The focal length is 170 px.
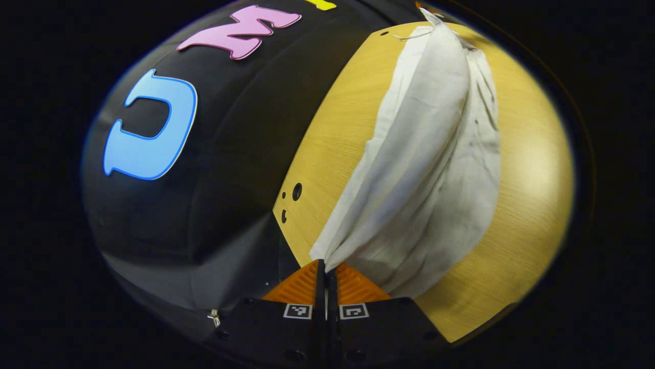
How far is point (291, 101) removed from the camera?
419 mm

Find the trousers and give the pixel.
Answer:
(435, 169)

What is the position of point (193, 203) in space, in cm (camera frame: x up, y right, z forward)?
(-5.1, -36.6, 33.7)

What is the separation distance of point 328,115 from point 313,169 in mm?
200

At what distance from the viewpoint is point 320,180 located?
0.373 m

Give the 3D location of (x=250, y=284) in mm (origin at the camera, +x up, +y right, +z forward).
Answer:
(-370, -255, 414)

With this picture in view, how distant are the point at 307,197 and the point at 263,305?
341mm

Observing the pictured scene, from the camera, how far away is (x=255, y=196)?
494mm

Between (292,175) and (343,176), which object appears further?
(292,175)

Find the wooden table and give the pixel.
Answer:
(522,169)

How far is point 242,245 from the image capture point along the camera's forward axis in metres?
0.472

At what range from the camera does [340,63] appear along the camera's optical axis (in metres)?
0.438

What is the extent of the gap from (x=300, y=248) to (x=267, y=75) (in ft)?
1.697

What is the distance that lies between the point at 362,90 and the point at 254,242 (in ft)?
2.055

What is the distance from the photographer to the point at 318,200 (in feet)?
1.154

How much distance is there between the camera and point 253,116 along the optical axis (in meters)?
0.366

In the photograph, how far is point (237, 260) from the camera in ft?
1.440

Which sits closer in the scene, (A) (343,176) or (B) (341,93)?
(A) (343,176)

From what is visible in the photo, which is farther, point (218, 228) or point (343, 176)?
point (218, 228)
